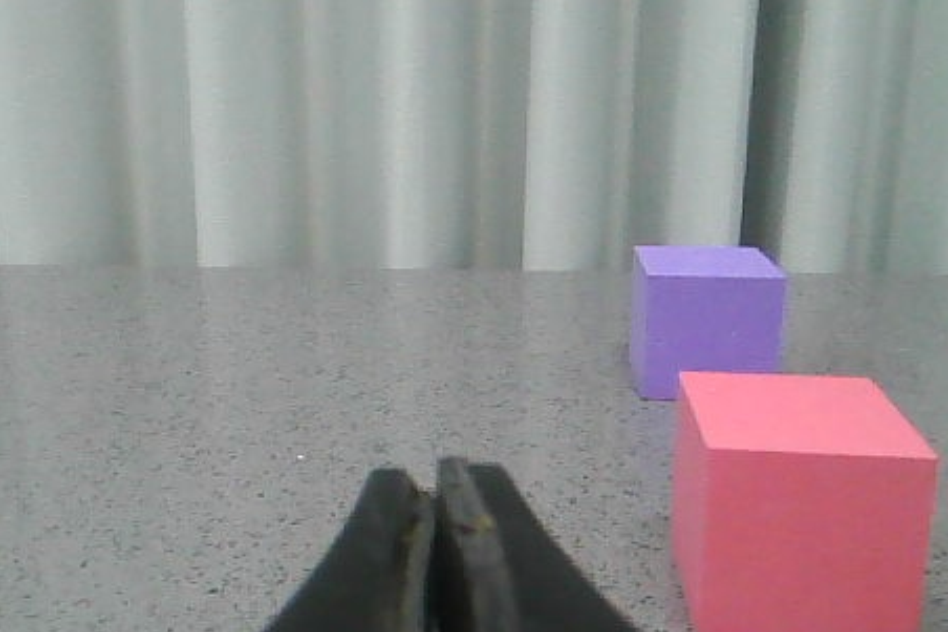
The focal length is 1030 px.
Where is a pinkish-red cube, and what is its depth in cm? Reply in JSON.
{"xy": [804, 481], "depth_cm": 28.1}
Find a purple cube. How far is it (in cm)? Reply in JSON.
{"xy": [707, 303], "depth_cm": 46.7}
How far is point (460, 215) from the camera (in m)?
0.742
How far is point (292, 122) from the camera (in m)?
0.737
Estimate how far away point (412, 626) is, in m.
0.087
